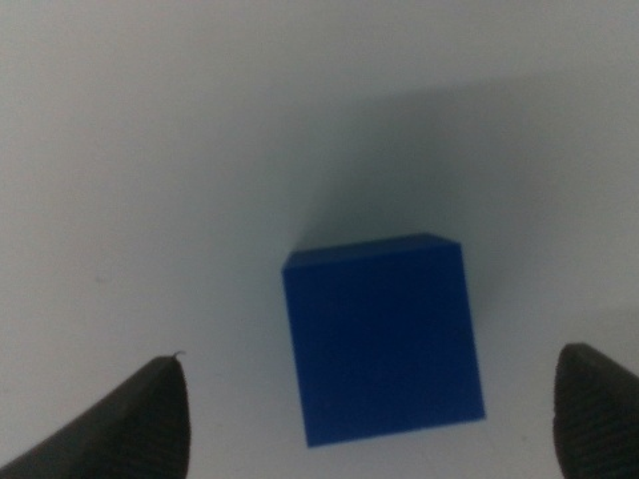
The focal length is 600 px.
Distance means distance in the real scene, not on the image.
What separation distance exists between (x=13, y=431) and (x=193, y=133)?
0.115m

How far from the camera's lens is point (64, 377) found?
0.205m

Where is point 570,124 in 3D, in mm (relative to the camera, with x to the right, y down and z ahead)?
(86, -40, 203)

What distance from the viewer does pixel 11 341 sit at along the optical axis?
0.204 m

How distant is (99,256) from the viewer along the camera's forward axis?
203mm

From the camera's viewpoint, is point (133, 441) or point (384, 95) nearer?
point (133, 441)

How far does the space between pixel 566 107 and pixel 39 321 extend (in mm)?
190

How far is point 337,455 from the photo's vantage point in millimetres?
209

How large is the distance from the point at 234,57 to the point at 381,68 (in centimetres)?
4.8

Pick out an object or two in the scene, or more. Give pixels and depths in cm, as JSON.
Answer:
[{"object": "blue cube", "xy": [382, 337], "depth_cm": 15.6}]

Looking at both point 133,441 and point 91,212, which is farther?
point 91,212

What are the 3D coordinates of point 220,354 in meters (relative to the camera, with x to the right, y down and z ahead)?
(-0.033, 0.039, 0.205)

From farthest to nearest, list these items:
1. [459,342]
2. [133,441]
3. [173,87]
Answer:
[173,87] → [459,342] → [133,441]

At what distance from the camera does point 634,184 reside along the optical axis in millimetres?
205

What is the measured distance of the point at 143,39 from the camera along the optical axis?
19.9cm

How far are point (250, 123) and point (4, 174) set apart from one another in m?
0.080

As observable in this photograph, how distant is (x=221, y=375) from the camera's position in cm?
20.6

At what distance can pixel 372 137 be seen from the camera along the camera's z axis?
0.663 feet
